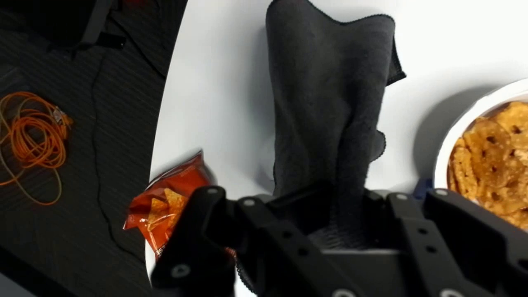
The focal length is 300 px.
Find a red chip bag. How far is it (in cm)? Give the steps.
Location: (169, 197)
Endpoints: (142, 234), (200, 151)
Apparent size = √((200 − 142)² + (234 − 151)²) = 101 px
True size ≈ 11.4 cm
Distance from the camera = focal length × true size ÷ apparent size = 300 × 11.4 ÷ 101 = 33.9 cm
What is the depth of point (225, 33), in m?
0.311
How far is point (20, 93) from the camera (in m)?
1.270
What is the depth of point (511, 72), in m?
0.280
